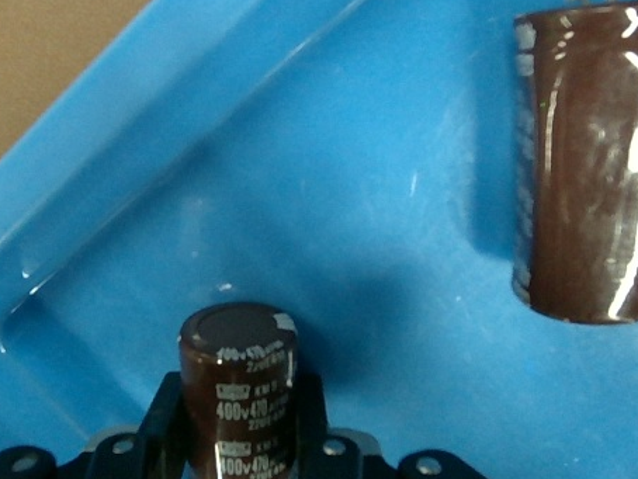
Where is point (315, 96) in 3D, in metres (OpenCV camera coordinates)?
(-0.001, -0.034, 0.129)

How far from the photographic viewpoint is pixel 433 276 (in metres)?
0.143

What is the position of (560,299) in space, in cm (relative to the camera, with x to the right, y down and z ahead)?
(4.8, 1.2, 11.4)

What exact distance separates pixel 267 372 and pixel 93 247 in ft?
0.203

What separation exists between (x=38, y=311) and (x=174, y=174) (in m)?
0.063

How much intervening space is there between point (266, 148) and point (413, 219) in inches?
1.61

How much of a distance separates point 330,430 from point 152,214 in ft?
0.235

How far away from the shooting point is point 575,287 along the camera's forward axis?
0.112m

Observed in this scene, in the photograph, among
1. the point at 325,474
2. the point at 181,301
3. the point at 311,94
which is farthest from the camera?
the point at 181,301

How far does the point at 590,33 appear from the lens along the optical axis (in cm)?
9.7

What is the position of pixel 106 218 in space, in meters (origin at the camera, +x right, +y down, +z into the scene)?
(-0.057, -0.006, 0.142)

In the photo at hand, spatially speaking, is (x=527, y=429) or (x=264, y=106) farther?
(x=527, y=429)

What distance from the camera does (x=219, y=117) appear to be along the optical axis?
0.131 metres

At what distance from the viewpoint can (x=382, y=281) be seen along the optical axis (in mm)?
144

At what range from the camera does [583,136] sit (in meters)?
0.103

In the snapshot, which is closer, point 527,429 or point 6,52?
point 6,52

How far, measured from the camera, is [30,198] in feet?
0.367

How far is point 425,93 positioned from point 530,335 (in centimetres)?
6.9

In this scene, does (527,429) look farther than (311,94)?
Yes

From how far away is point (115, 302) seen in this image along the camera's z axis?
154 millimetres

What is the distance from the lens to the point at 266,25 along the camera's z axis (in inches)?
4.20

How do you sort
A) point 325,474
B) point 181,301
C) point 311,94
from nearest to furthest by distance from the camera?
point 325,474
point 311,94
point 181,301

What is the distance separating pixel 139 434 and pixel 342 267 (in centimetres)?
6.3
